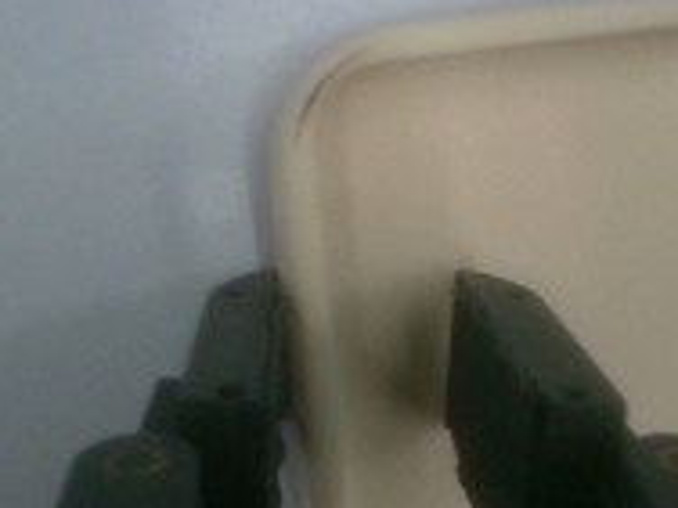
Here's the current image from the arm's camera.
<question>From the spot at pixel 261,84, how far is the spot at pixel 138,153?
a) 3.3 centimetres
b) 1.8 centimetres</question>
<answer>b</answer>
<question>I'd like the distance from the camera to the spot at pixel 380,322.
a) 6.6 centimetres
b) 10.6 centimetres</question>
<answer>b</answer>
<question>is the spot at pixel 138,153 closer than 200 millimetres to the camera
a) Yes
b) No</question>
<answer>a</answer>
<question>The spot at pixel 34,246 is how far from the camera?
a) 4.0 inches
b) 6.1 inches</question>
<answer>a</answer>
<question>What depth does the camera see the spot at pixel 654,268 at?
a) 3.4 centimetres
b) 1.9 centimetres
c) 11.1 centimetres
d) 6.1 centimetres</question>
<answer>c</answer>
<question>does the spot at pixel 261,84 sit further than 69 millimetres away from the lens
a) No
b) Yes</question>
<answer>b</answer>
